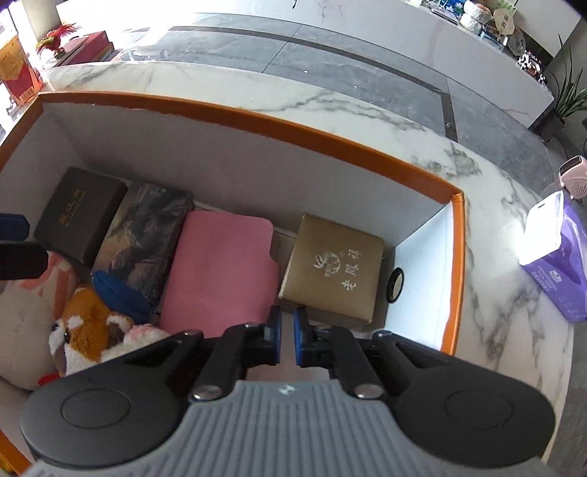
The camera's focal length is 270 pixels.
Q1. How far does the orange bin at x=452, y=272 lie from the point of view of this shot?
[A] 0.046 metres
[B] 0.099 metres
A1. [B]

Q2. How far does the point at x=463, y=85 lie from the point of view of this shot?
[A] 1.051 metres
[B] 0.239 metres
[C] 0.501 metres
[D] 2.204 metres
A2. [A]

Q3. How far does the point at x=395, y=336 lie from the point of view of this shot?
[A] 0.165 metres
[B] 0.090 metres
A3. [B]

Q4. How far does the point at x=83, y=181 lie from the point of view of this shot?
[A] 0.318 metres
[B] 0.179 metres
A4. [B]

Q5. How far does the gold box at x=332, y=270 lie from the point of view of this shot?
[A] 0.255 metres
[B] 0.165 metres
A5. [B]

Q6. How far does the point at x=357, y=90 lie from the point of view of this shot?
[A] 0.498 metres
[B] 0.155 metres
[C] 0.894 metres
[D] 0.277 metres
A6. [C]

